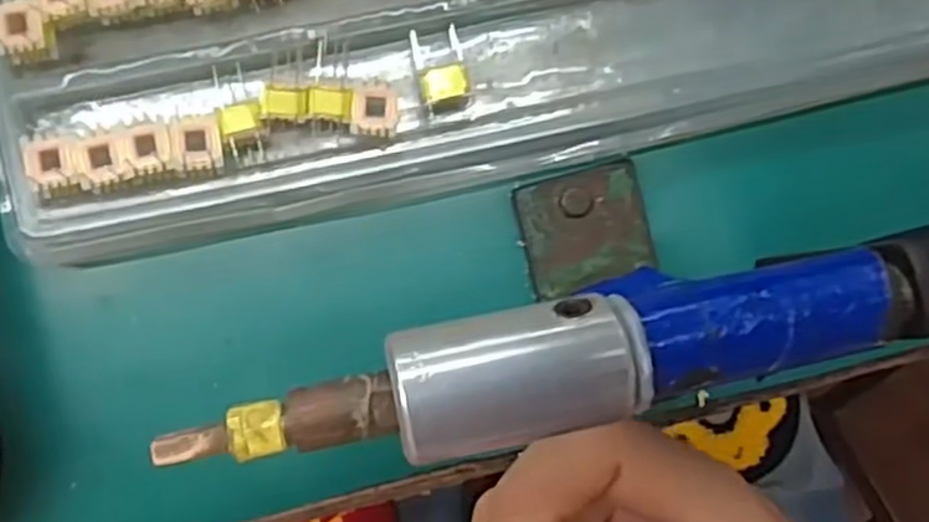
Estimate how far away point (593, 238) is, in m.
0.27
